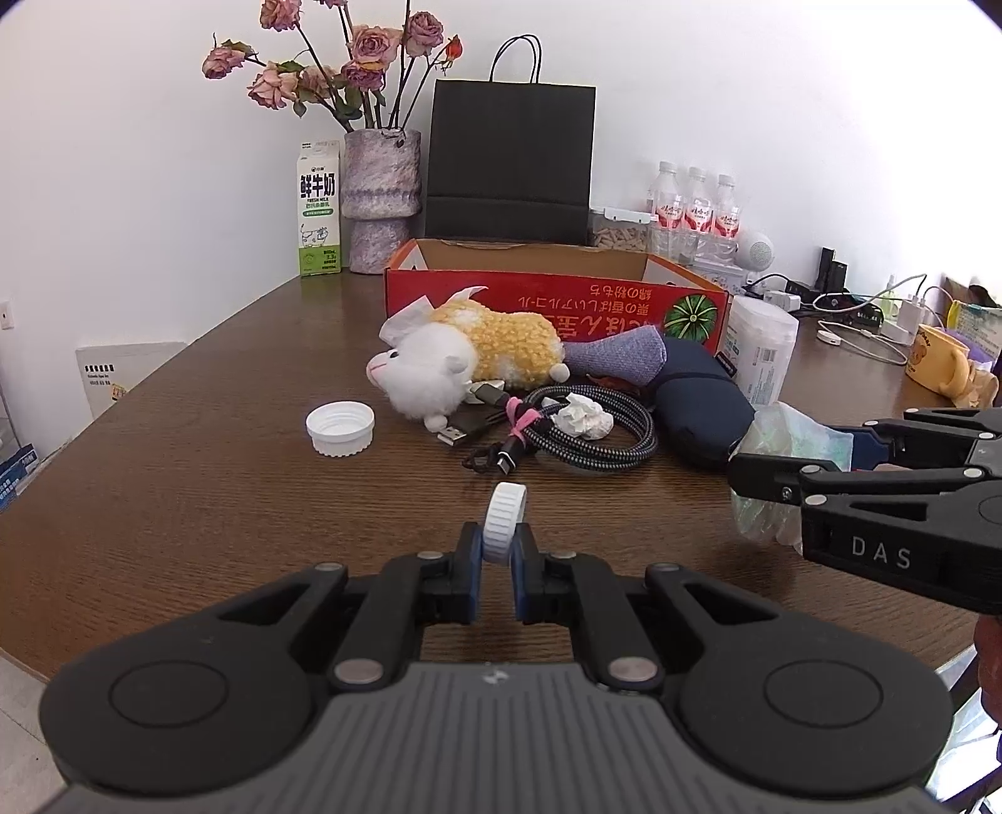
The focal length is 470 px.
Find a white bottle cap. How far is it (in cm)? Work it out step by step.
Position in the image: (506, 510)
Endpoints: (489, 562), (515, 483)
Span in the image = sqrt((515 - 489)**2 + (562 - 483)**2) = 83 px
Actual span ~ 2.8 cm
Depth = focal length * actual span / span in the image = 470 * 2.8 / 83 = 15.9 cm
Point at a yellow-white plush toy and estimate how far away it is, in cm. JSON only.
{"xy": [461, 343], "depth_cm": 29.8}
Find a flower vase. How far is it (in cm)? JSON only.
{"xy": [381, 182], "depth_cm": 63.5}
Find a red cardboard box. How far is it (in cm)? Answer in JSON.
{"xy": [593, 292], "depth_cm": 39.9}
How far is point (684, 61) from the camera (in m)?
0.623
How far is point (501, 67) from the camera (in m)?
0.643
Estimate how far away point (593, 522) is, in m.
0.220
